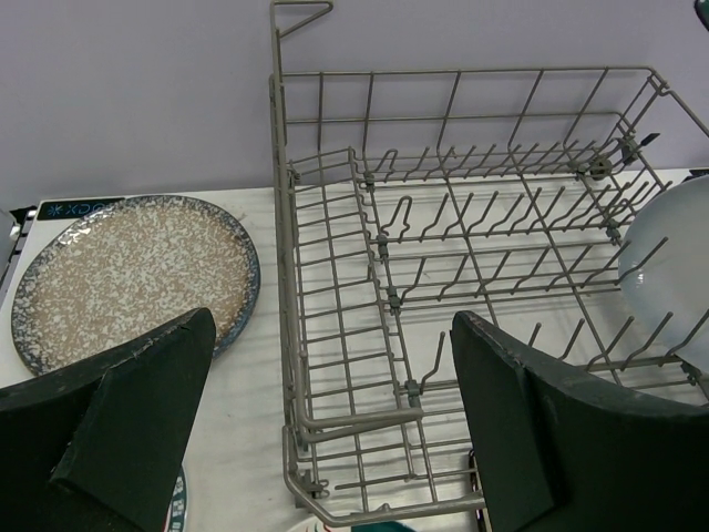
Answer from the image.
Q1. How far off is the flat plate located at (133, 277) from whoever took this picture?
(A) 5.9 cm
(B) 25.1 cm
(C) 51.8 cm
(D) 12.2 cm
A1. C

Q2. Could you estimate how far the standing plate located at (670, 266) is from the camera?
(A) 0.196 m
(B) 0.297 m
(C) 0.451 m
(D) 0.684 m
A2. C

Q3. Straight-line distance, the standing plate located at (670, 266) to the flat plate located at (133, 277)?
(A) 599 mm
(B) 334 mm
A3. A

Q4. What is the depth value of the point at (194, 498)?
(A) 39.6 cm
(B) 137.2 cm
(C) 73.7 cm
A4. A

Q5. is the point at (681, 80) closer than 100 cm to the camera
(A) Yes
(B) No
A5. A

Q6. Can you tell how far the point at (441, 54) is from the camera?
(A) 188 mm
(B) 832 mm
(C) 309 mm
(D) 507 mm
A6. D

